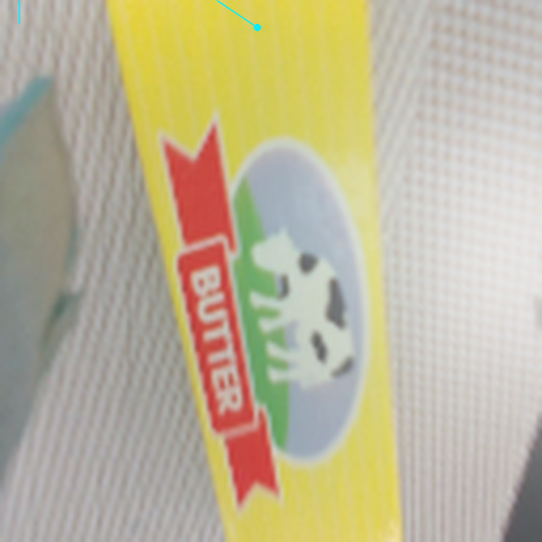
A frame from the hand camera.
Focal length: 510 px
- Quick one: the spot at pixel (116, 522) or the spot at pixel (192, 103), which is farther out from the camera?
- The spot at pixel (116, 522).
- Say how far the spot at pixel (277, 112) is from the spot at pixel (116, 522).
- 10 cm.
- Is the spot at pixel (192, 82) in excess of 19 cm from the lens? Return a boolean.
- False
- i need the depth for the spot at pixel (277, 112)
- 8 cm.
